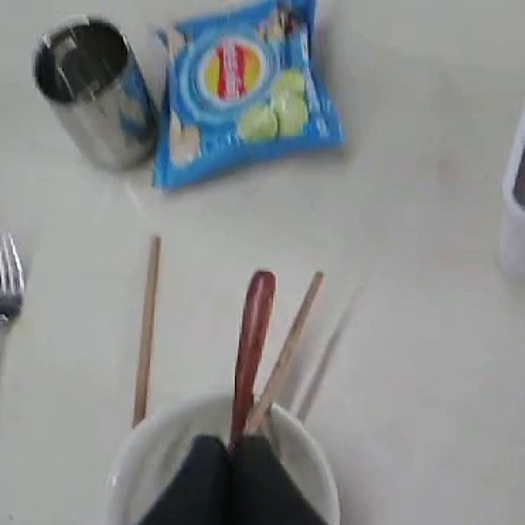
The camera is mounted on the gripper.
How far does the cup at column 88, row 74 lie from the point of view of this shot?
48.2 centimeters
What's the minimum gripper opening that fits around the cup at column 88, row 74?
6.2 centimeters
